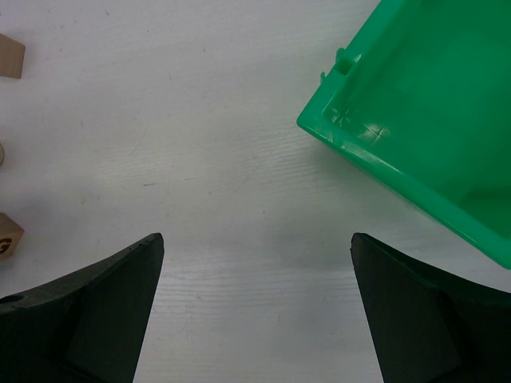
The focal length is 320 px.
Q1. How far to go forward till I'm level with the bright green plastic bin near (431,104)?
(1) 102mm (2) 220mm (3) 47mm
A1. 1

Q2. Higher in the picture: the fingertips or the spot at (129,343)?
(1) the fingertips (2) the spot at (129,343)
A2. 1

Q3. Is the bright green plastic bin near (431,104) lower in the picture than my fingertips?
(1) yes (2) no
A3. 2

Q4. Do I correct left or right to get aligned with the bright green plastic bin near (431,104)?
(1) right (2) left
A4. 1

